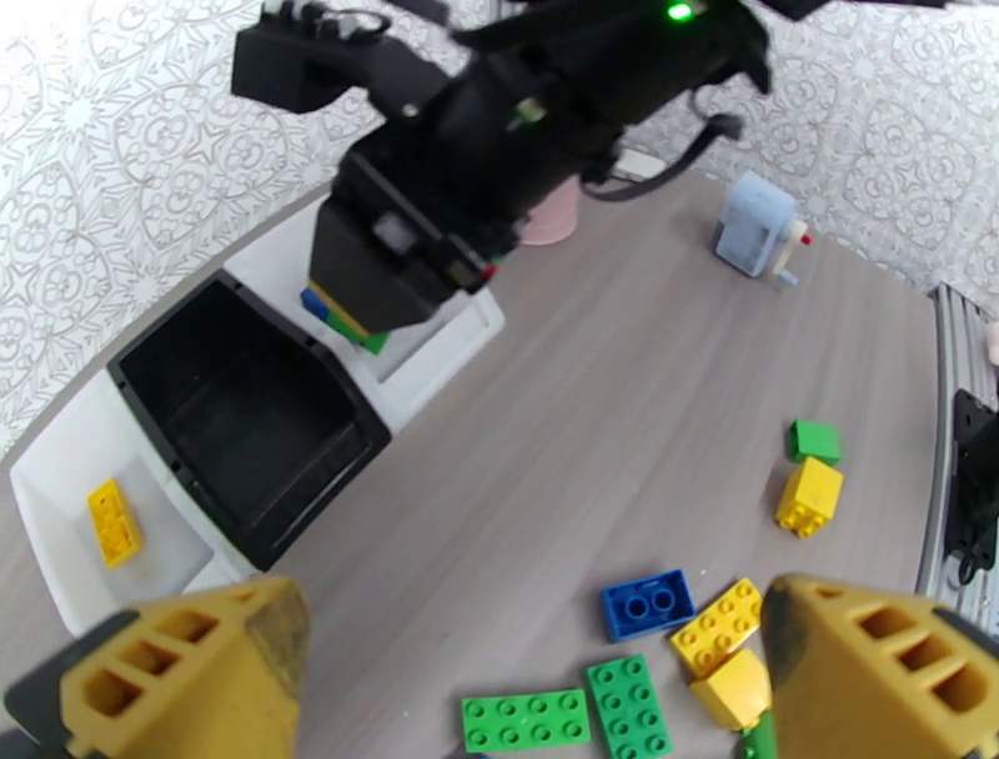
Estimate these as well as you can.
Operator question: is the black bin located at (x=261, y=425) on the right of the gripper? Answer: no
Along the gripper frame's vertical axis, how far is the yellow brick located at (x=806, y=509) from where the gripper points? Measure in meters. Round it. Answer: Move the gripper 0.13 meters down.
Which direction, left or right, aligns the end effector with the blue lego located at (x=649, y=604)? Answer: Going by the photo, right.
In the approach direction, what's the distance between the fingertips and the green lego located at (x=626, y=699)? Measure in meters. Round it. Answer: It's 0.06 meters.
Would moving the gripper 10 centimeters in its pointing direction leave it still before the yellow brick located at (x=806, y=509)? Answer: yes
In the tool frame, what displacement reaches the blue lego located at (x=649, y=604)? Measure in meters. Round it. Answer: In the tool frame, the offset from the fingertips to the blue lego located at (x=649, y=604) is 0.07 meters to the right, 0.16 meters down and 0.11 meters forward.
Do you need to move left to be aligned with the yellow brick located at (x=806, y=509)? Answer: no
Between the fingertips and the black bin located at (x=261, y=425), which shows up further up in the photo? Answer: In the photo, the black bin located at (x=261, y=425) appears further up.
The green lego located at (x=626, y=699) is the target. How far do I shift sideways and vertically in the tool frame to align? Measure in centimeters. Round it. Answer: It's 5 centimeters to the right and 18 centimeters down.
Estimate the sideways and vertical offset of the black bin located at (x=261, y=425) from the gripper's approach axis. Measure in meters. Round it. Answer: To center the black bin located at (x=261, y=425) on the tool axis, the gripper moves 0.19 meters to the left and 0.11 meters down.
